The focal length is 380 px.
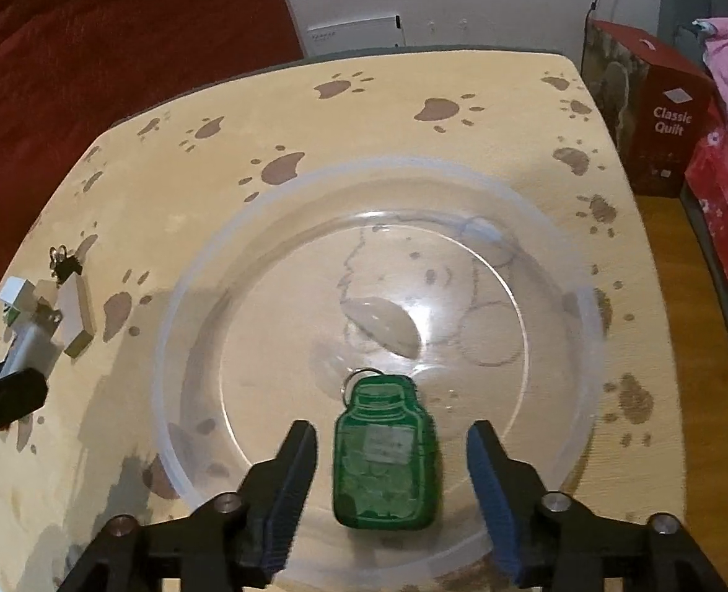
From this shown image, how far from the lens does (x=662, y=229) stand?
96.9 cm

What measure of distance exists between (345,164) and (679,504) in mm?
272

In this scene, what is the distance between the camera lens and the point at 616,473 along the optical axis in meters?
0.132

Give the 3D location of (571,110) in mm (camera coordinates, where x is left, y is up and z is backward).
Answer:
(-181, 172, -278)

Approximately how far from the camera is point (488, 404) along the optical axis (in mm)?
166

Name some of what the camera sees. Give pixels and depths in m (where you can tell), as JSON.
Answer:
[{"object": "green jar-shaped keychain", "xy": [386, 465], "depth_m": 0.141}, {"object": "red box", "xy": [671, 124], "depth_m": 0.824}, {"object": "clear plate", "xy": [269, 291]}]

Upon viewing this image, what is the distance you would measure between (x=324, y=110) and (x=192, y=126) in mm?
186

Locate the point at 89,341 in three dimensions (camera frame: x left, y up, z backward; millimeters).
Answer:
(227, -31, -254)

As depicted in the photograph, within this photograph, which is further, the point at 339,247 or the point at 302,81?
the point at 302,81

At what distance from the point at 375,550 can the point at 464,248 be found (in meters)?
0.168

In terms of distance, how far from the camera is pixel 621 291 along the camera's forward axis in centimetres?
18.0

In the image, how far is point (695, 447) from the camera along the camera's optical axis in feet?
1.989

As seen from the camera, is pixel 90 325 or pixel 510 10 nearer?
pixel 90 325

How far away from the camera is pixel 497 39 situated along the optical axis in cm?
125.1

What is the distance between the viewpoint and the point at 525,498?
2.95 inches

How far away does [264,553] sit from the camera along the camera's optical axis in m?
0.064

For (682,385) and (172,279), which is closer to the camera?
(172,279)

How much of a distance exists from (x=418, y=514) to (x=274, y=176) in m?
0.265
